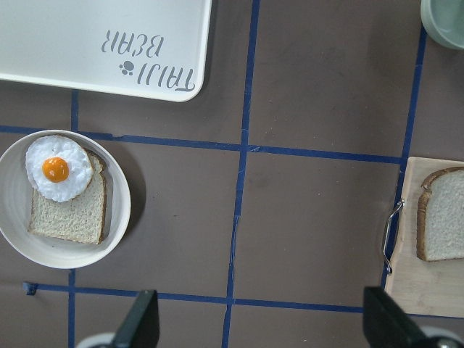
To bring the tool in line with the bread @ <440, 206>, nudge it right.
The gripper's remaining advance to be level with the bread @ <440, 206> is 0.319 meters.
